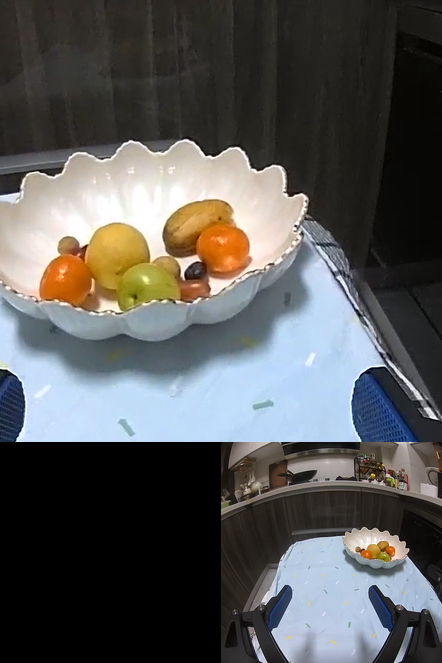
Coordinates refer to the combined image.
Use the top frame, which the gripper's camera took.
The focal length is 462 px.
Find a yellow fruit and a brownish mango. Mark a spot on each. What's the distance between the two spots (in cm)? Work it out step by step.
Yellow fruit: at (117, 254), depth ~ 36.3 cm
Brownish mango: at (195, 223), depth ~ 42.6 cm
Offset across the image ~ 6.9 cm
Depth offset = 42.6 - 36.3 = 6.3 cm
Straight-line distance = sqrt(offset across the image**2 + depth offset**2) = sqrt(6.9**2 + 6.3**2) = 9.3 cm
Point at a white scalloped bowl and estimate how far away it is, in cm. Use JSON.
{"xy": [120, 187], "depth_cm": 50.6}
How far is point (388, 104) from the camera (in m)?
0.79
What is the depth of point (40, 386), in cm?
31.6
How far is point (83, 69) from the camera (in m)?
0.76
